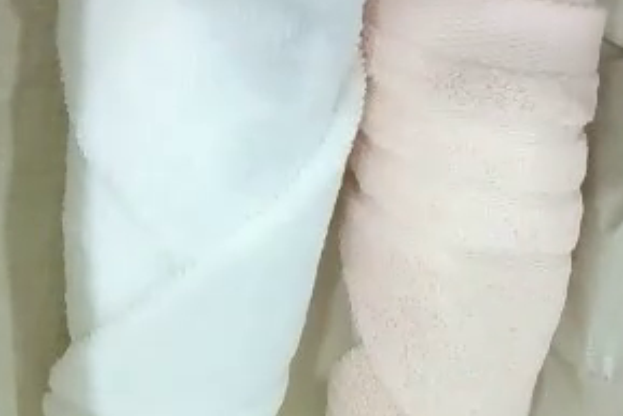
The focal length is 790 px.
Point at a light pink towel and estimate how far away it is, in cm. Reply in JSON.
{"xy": [462, 210], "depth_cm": 20.7}
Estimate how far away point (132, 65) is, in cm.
16.3
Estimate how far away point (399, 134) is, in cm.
20.0
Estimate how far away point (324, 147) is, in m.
0.192
